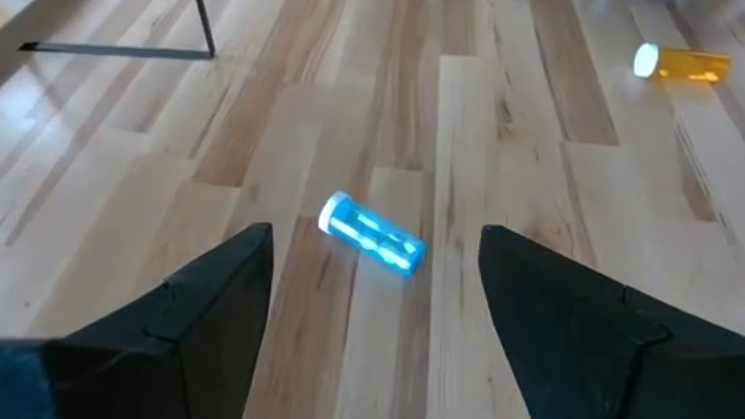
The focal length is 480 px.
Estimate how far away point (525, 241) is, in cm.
9.5
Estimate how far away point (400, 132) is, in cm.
36.7
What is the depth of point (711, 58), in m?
0.382
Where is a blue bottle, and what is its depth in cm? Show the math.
Location: (371, 233)
Edges: (323, 205), (419, 264)
Apparent span = √((419 − 323)² + (264 − 205)²) = 113 px
Actual span ≈ 6.6 cm
Distance from the camera = focal length × actual span ÷ apparent span = 480 × 6.6 ÷ 113 = 28.0 cm
